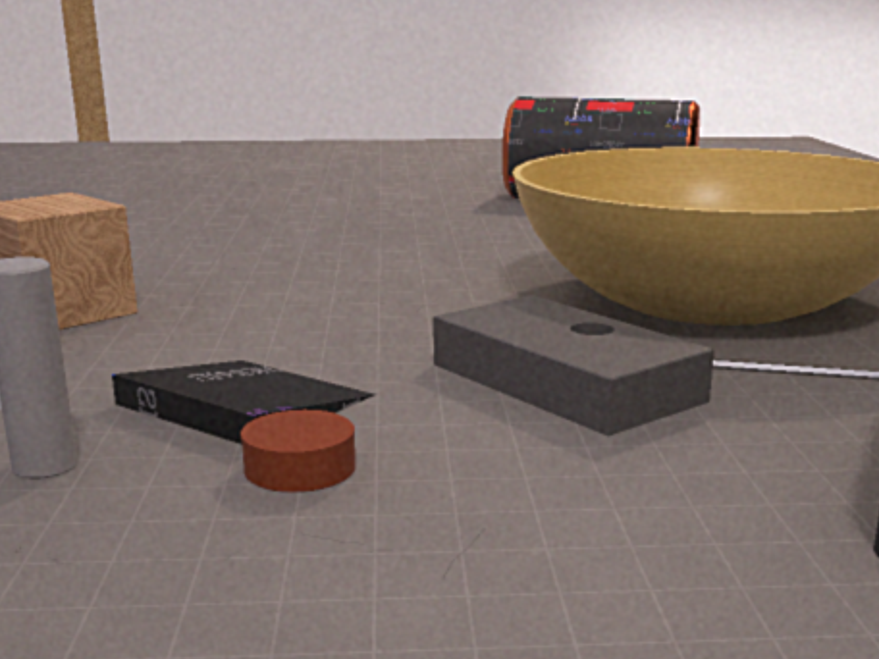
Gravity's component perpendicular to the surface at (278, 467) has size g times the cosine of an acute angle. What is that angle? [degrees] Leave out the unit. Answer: 90
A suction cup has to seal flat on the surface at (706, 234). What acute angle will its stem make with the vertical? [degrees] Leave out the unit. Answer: 73
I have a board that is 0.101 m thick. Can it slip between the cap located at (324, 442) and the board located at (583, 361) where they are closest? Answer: No
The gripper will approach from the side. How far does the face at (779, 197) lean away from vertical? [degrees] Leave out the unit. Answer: 29
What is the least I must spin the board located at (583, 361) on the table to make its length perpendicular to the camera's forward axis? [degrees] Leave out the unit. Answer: 52
